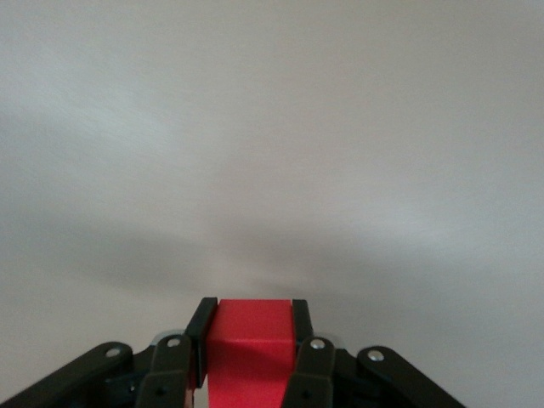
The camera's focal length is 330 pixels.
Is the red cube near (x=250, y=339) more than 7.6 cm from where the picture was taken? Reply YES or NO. YES
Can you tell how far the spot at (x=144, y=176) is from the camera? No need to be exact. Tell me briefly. Close to 25 cm.
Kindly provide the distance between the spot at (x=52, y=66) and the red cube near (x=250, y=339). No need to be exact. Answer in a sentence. My estimate is 24 cm.
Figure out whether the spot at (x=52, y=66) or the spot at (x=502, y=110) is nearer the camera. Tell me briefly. Looks like the spot at (x=52, y=66).
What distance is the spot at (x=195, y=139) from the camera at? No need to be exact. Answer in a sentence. The spot at (x=195, y=139) sits about 25 cm away.
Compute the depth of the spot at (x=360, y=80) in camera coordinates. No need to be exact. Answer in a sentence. Its depth is about 26 cm.
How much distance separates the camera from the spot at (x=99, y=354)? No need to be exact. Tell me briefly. Approximately 11 cm.
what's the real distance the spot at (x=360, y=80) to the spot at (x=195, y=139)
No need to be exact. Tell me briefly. Looks like 14 cm.
